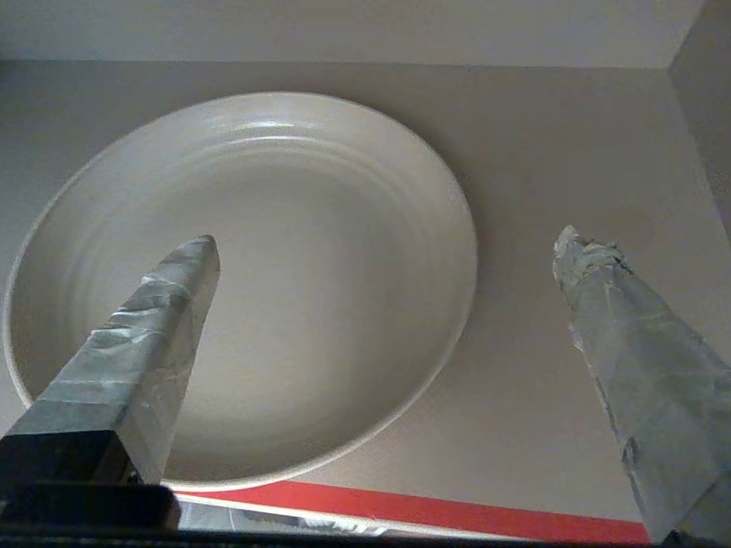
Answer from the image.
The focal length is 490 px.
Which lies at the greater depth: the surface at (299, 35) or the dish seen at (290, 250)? The farther one is the surface at (299, 35).
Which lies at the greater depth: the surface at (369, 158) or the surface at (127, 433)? The farther one is the surface at (369, 158).
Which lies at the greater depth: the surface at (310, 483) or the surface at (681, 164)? The farther one is the surface at (681, 164).
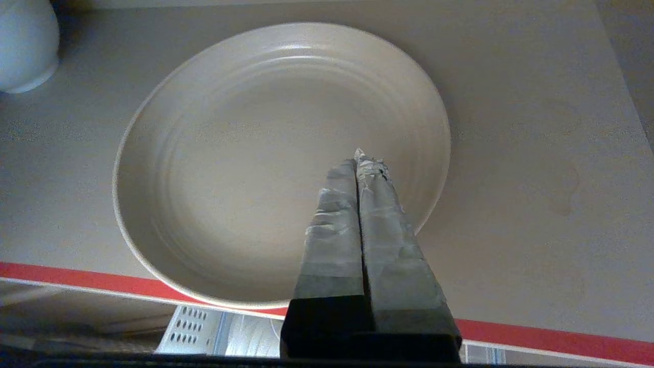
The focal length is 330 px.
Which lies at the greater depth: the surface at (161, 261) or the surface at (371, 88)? The farther one is the surface at (371, 88).
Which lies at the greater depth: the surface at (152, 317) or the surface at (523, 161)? The farther one is the surface at (152, 317).
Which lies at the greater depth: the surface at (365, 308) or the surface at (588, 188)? The farther one is the surface at (588, 188).
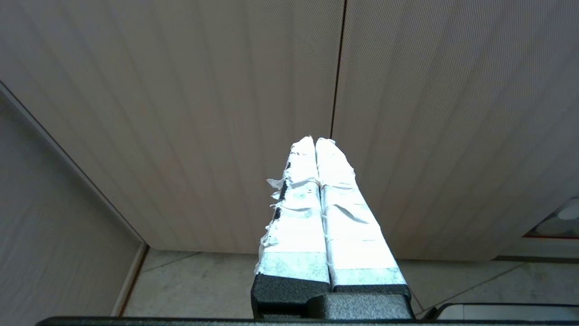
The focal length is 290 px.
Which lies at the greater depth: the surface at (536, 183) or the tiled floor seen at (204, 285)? The farther one is the tiled floor seen at (204, 285).
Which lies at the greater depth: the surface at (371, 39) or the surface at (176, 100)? The farther one is the surface at (176, 100).
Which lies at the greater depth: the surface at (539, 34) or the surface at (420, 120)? The farther one is the surface at (420, 120).
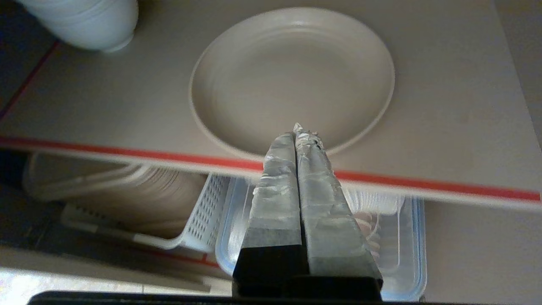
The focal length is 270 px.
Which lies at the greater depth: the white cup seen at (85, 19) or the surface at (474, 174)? The farther one is the white cup seen at (85, 19).
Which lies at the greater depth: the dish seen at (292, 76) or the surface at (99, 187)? The farther one is the surface at (99, 187).
